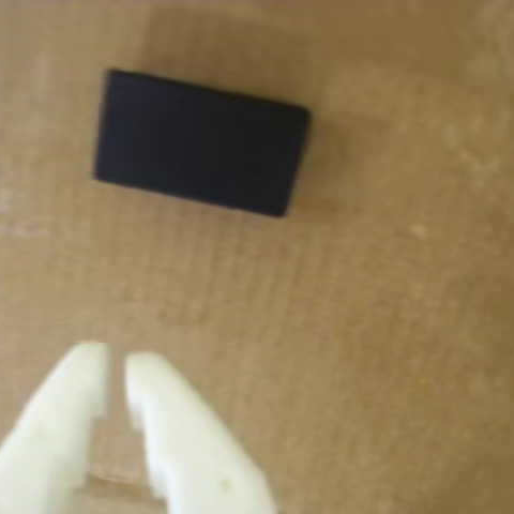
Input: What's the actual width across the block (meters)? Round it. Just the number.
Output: 0.02
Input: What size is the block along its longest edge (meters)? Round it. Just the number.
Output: 0.03
